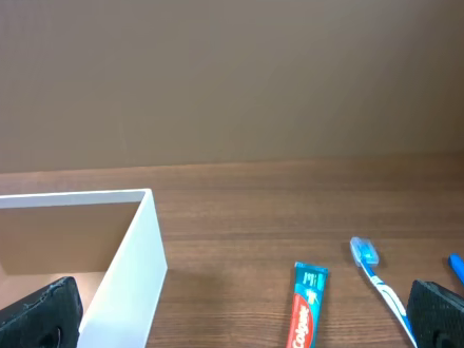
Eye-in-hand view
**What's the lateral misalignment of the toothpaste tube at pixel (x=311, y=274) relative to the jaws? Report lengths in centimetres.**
5.8 to the right

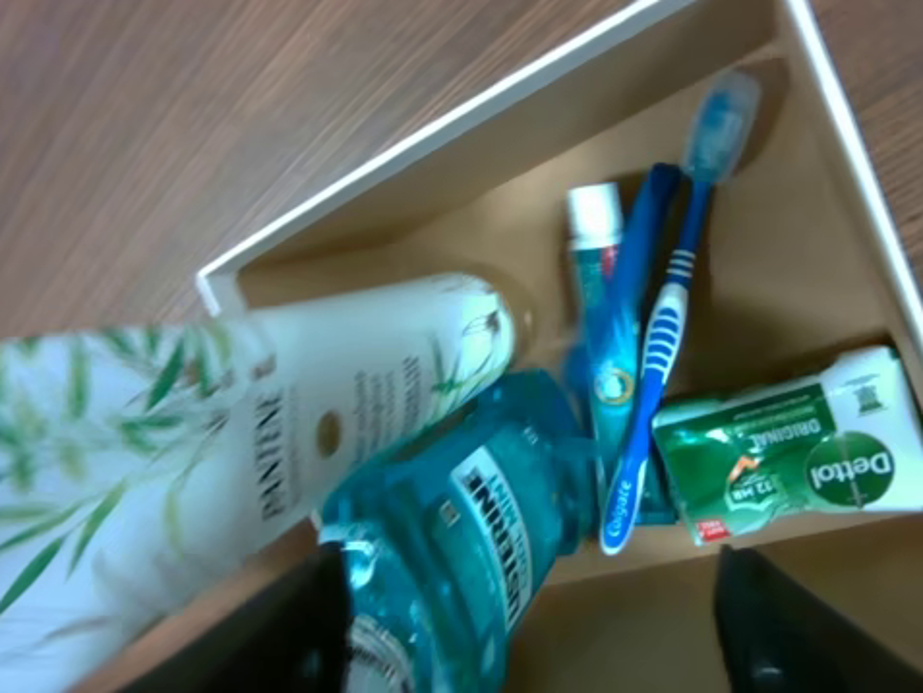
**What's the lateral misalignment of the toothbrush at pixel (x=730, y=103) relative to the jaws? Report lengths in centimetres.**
6.3 to the right

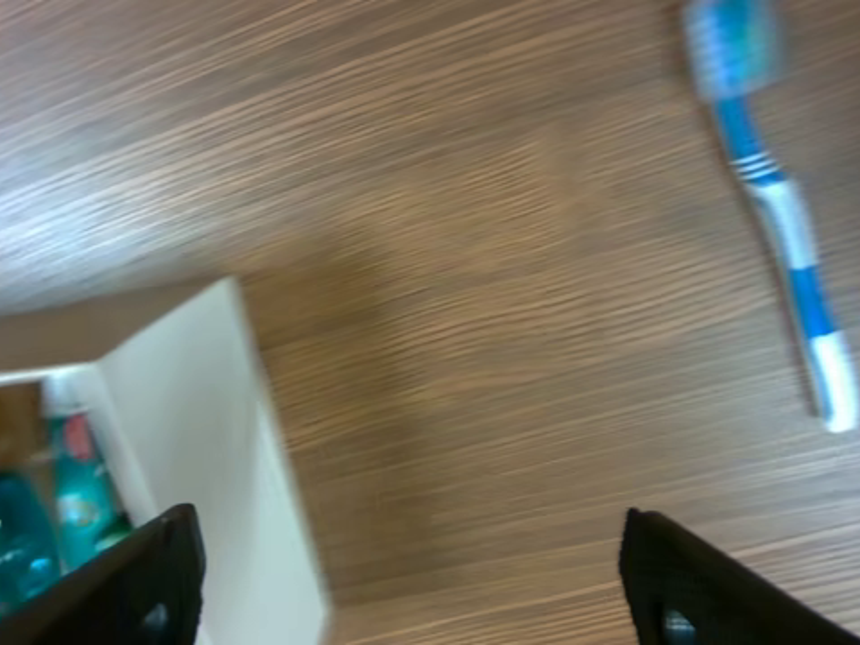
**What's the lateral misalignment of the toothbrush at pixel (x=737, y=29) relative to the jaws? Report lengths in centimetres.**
10.8 to the right

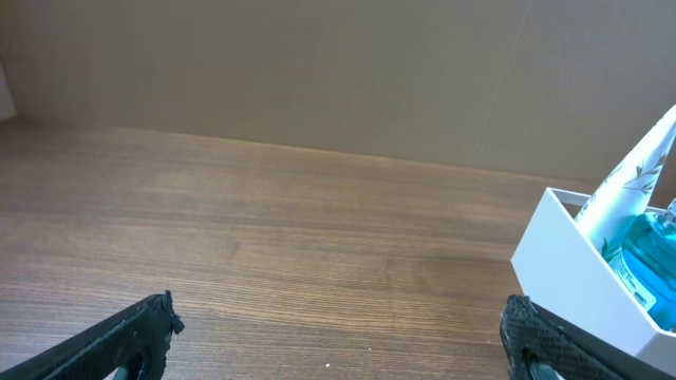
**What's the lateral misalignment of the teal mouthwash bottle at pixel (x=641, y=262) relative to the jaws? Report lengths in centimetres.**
22.5 to the right

